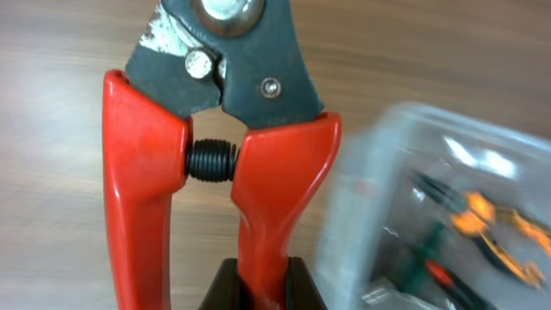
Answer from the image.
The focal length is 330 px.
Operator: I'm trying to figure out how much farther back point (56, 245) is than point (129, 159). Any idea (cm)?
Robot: 19.1 cm.
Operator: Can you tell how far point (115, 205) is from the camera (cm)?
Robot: 7.0 cm.
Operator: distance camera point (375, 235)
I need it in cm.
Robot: 30.9 cm.
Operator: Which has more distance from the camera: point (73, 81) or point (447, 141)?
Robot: Point (447, 141).
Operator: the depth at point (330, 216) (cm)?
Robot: 30.2 cm.
